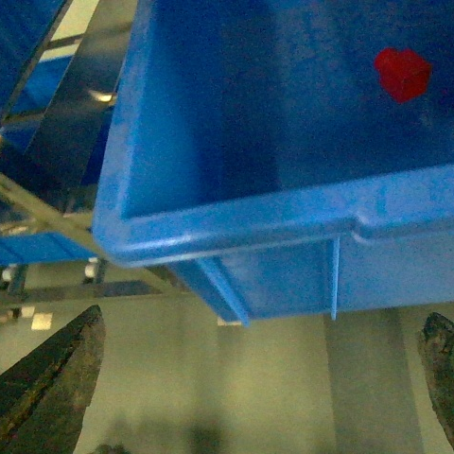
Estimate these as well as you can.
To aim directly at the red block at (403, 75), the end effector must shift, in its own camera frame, up.
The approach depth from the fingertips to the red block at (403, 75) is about 0.331 m.
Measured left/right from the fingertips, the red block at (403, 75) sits 0.161 m right.
